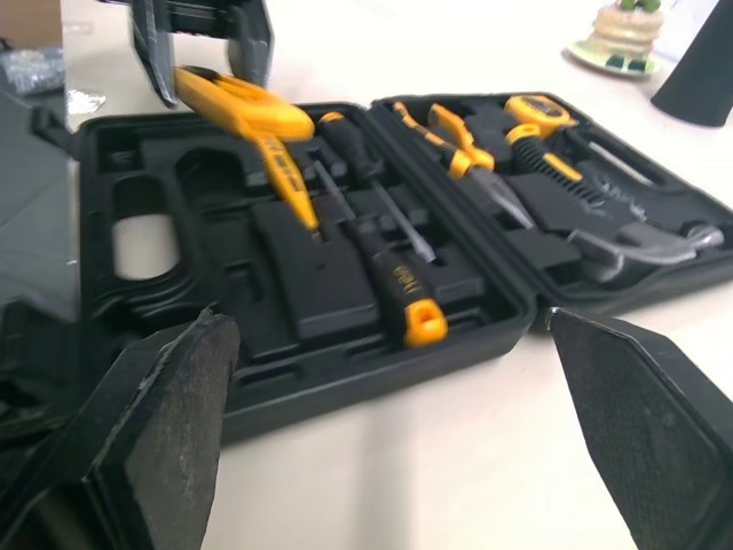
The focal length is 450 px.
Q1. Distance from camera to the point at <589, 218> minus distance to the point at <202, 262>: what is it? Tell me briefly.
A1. 63 mm farther.

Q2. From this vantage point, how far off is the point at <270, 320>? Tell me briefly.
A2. 199 mm.

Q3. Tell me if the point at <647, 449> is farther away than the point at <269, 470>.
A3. no

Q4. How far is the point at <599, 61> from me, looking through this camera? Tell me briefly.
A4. Its depth is about 560 mm.

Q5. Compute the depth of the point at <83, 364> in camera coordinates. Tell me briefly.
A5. I'd estimate 156 mm.

